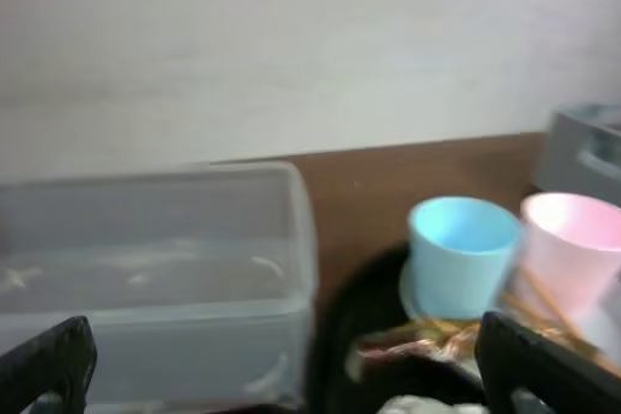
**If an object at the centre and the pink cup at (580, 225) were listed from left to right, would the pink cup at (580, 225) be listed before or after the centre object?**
After.

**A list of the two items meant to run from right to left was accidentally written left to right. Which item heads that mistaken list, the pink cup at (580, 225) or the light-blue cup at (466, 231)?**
The light-blue cup.

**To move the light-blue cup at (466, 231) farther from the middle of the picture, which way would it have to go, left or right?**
Right.

